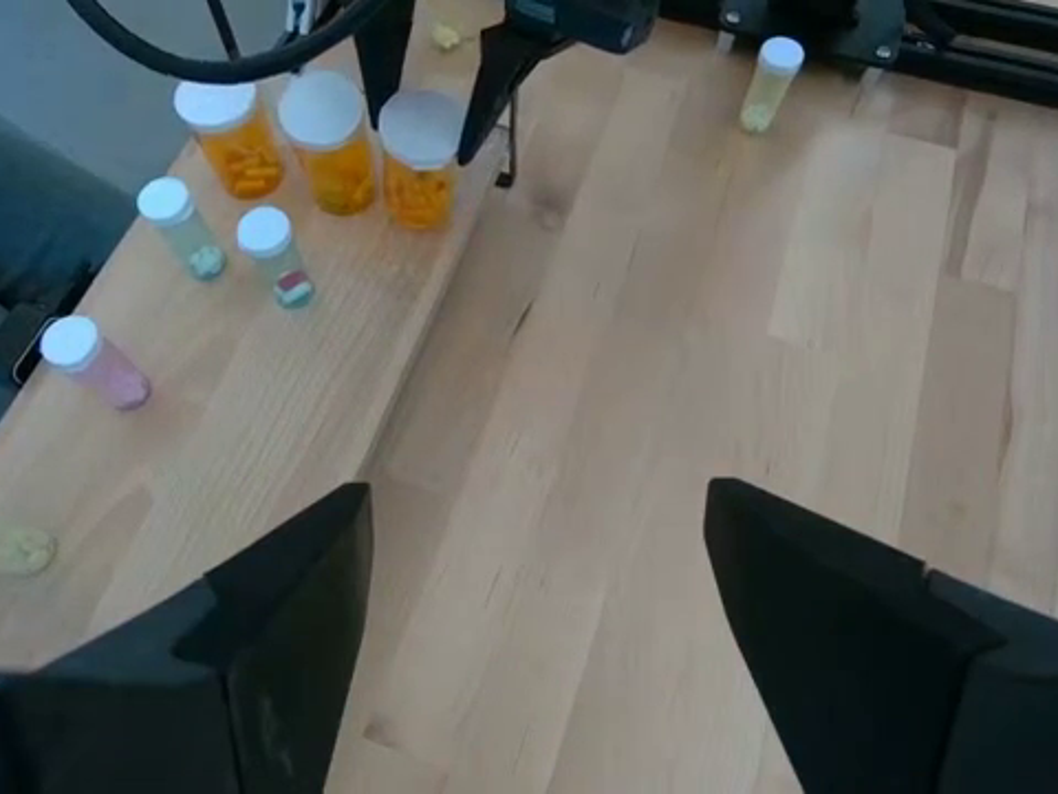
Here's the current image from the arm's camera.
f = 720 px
Prompt: Pushing the small yellowish medicine bottle at x=781, y=51 away from the white cap at x=424, y=117: right or left, camera view?
Response: Right.

Prompt: If you had to point to where the small yellowish medicine bottle at x=781, y=51 isn't, would you point left or right of centre?
Response: Left.

